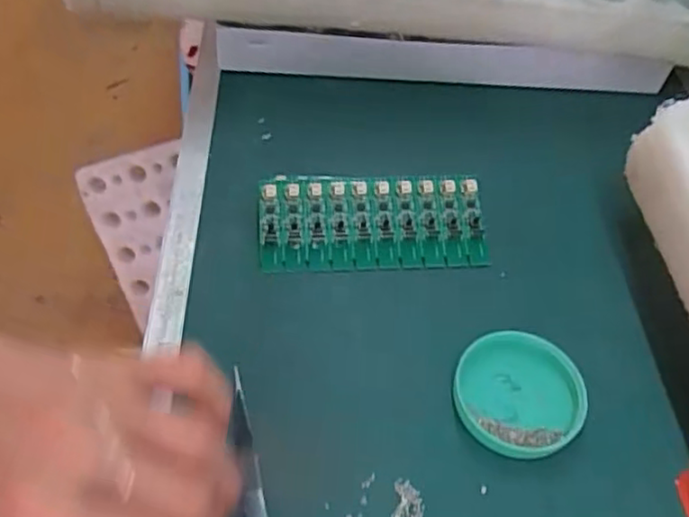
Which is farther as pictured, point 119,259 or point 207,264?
point 119,259

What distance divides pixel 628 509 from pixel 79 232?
1588mm

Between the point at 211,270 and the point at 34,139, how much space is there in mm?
1449

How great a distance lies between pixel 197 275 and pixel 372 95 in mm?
213

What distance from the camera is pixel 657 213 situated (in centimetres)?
36.8

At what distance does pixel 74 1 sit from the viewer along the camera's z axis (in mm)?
456

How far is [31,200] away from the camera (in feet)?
5.426

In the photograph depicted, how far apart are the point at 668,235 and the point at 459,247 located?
0.379 ft

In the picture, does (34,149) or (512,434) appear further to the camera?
(34,149)

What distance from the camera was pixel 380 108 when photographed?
523 millimetres

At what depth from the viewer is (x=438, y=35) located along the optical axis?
1.517 feet

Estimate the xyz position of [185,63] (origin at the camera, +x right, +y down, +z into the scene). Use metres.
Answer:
(-0.246, -0.301, 1.022)

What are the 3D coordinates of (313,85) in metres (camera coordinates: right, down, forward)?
(-0.024, -0.136, 0.516)

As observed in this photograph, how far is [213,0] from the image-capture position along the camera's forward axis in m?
0.440

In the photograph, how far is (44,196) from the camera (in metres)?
1.648

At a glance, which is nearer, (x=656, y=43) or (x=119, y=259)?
(x=656, y=43)

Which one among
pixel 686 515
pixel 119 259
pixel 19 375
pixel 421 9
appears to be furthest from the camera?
pixel 119 259

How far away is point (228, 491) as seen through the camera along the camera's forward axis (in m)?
0.245

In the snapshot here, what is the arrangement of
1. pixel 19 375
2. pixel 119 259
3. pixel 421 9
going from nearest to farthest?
pixel 19 375 → pixel 421 9 → pixel 119 259

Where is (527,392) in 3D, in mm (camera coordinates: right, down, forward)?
(96, 70, 345)

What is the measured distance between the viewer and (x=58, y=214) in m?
1.660

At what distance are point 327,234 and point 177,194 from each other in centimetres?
10.1

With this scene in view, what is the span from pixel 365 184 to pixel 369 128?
138 millimetres
